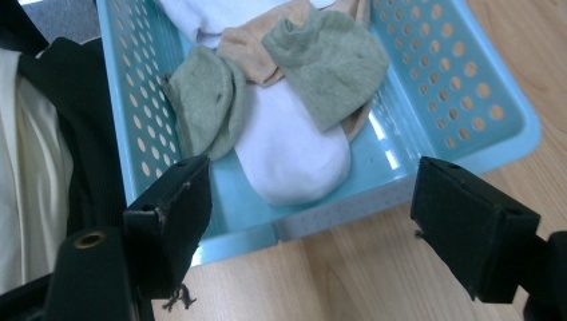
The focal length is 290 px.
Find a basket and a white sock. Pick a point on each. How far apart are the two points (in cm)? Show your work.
Basket: pixel (454, 114), depth ≈ 19.7 cm
White sock: pixel (294, 157), depth ≈ 20.8 cm
Difference in the image plane ≈ 11.2 cm
Depth difference = 20.8 - 19.7 = 1.1 cm
Straight-line distance = √(difference in the image plane² + depth difference²) = √(11.2² + 1.1²) = 11.3 cm
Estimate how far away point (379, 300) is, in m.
0.199
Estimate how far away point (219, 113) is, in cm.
19.7
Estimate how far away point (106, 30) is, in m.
0.173
